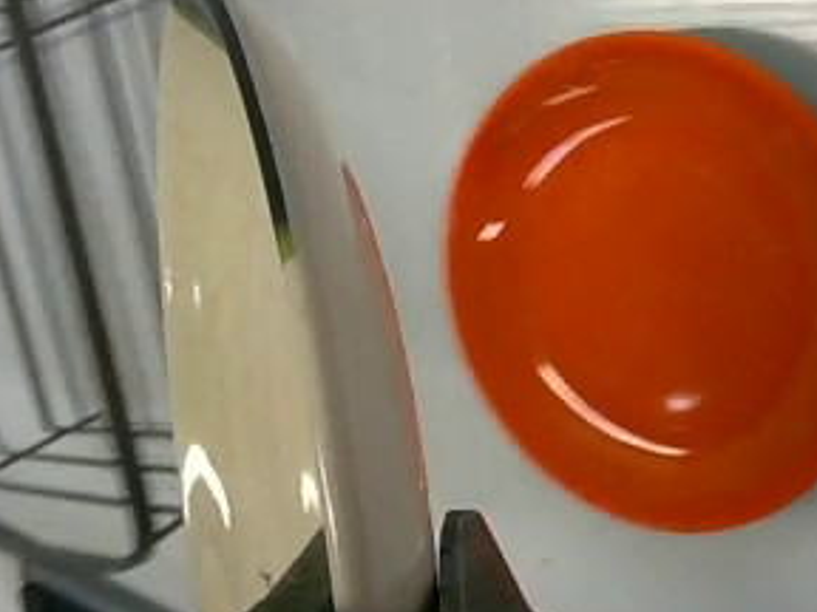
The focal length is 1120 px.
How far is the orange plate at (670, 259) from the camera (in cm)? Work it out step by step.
Actual size ≈ 15.1 cm
Edge pixels: (556, 52), (783, 506)
Apparent size = √((783 − 556)² + (506 − 52)²) = 508 px
Depth = focal length × actual size ÷ apparent size = 1120 × 15.1 ÷ 508 = 33.3 cm
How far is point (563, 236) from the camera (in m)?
0.363
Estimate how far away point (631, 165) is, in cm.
34.0
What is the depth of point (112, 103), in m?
0.514
